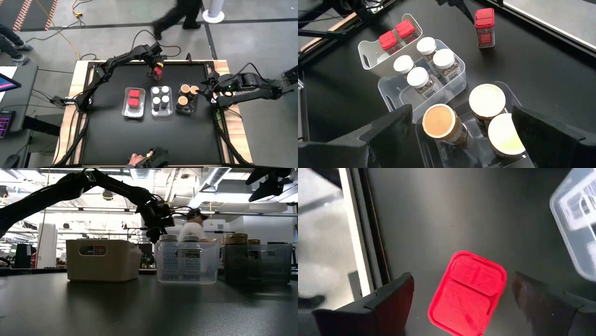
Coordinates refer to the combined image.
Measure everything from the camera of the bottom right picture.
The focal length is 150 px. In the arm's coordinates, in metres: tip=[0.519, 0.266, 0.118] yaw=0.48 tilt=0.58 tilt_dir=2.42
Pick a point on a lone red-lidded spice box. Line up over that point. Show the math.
Lone red-lidded spice box: at (466, 291)
Where the gripper would land: (463, 279)
Offset right in the picture: about 0.002 m
Offset up in the picture: about -0.009 m
Picture right, in the arm's axes = (cos(yaw), sin(yaw)) = (cos(0.48), sin(0.48)) = (0.887, 0.462)
Picture up, in the arm's axes = (-sin(yaw), cos(yaw)) = (-0.462, 0.887)
Move = offset right * picture right + offset up * picture up = 0.002 * (0.887, 0.462) + (-0.009) * (-0.462, 0.887) = (0.006, -0.007) m
Goal = tip + move = (0.519, 0.266) + (0.006, -0.007) = (0.525, 0.259) m
Distance to move = sqrt(0.006^2 + (-0.007)^2) = 0.009 m
Lined up before the move (within 0.02 m)? 0.009 < 0.02, so yes
